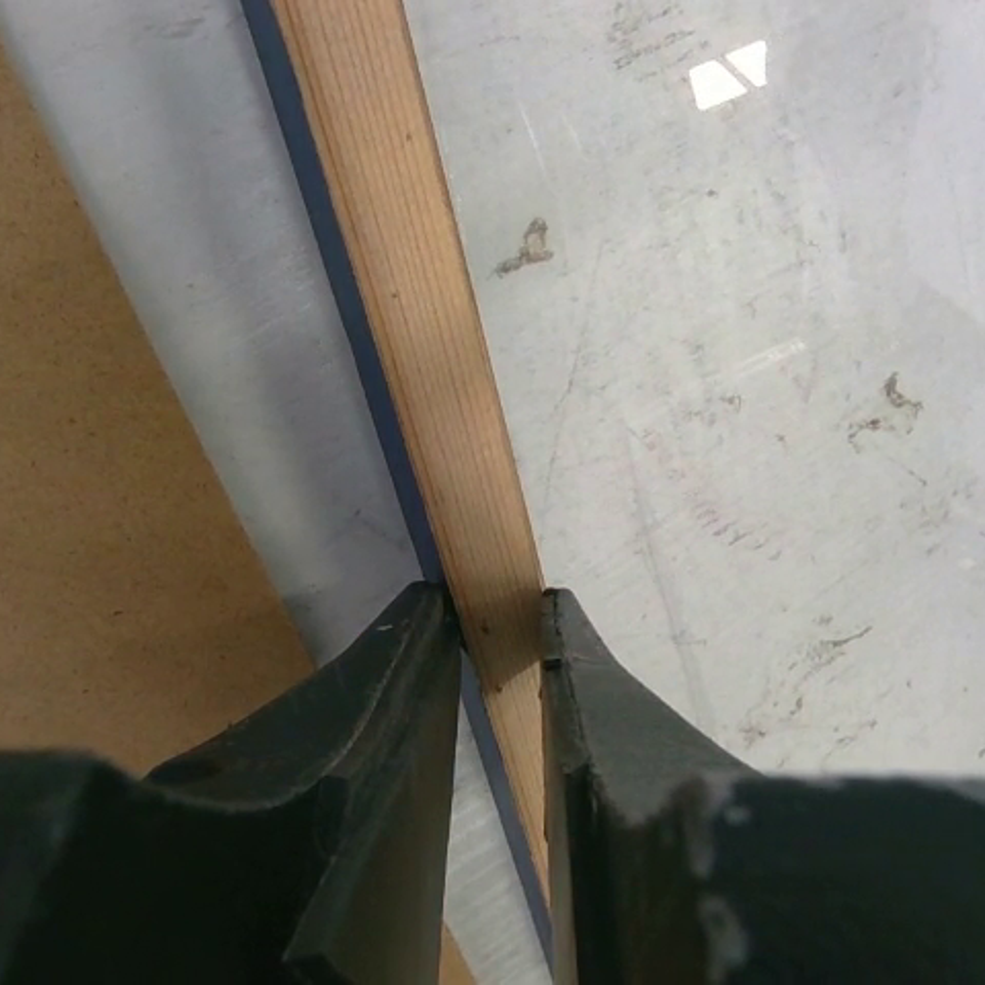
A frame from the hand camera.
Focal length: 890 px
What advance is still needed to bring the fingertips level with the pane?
About 7.6 centimeters

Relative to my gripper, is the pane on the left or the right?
Right

